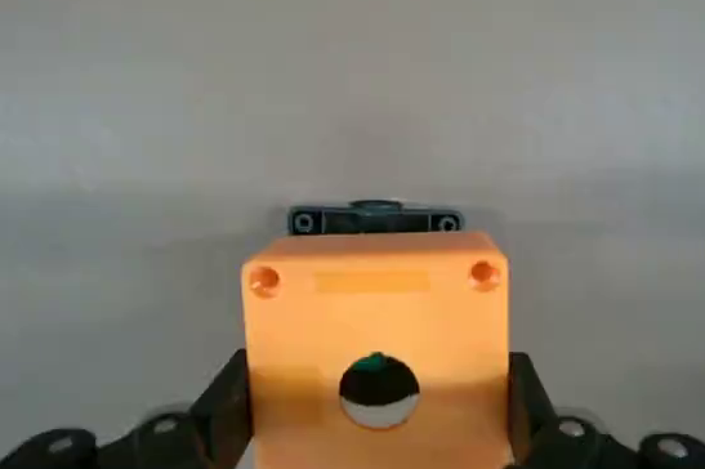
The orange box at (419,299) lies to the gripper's right.
